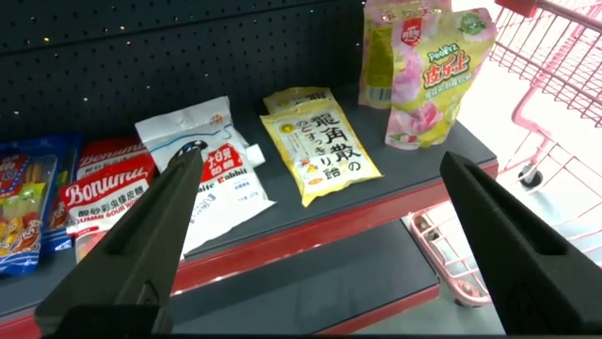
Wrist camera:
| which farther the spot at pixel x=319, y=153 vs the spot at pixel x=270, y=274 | The spot at pixel x=270, y=274. |
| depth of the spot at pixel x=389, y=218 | 479 millimeters. |
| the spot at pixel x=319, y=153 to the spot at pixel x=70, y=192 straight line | 349 millimeters. |
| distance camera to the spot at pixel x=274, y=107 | 570 millimeters. |
